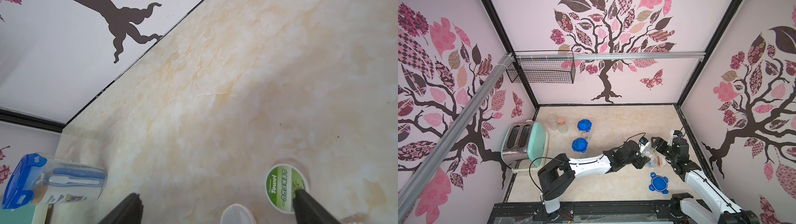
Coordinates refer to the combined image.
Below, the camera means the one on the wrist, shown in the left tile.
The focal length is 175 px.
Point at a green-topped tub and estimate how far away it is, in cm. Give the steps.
Location: (287, 188)
Edge pixels: (273, 204), (296, 167)
Size in pixels = √((296 - 273)² + (204 - 167)²) = 44 px
Actual size ≈ 4.7 cm
Depth = focal length × actual size / size in pixels = 175 × 4.7 / 44 = 18.7 cm
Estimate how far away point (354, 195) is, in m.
0.167
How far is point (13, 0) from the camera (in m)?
0.413
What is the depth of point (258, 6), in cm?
33.7
